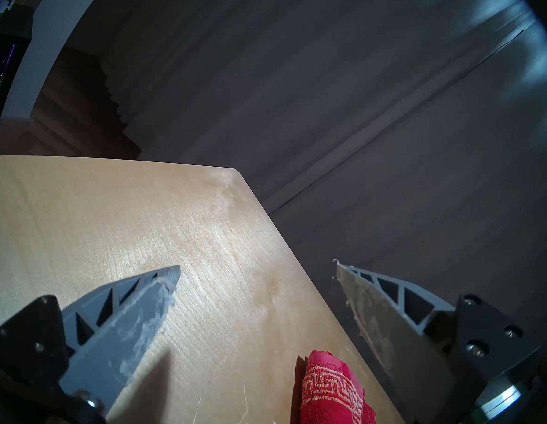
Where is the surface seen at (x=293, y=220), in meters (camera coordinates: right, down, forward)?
(0.098, 0.043, 1.094)

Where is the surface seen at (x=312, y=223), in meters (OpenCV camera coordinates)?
(0.185, 0.053, 1.070)

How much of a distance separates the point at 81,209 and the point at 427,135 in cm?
112.0

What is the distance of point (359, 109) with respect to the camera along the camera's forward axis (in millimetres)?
942

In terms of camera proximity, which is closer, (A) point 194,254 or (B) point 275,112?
(A) point 194,254

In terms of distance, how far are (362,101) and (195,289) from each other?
1.001 metres

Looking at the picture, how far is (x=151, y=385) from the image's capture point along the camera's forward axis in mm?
153

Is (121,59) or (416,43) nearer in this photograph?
(416,43)

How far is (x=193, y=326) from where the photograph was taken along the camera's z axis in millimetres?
219

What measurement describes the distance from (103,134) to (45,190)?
139.3cm

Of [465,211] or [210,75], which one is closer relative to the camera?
[465,211]

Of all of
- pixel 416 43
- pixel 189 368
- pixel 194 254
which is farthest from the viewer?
pixel 416 43

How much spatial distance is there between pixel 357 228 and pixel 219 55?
3.628ft

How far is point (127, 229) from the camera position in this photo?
0.714 ft

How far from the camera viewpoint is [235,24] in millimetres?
1041

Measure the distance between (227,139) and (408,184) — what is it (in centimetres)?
86.0

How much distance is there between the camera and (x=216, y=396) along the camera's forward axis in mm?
190

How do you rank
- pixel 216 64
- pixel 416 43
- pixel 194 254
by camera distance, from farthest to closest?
pixel 216 64 → pixel 416 43 → pixel 194 254

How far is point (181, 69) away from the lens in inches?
45.47

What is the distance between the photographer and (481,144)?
2.675 feet

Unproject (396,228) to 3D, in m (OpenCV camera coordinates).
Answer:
(0.532, 0.070, 0.962)

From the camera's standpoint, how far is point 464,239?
87.4 centimetres

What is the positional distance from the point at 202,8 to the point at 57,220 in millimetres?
1493
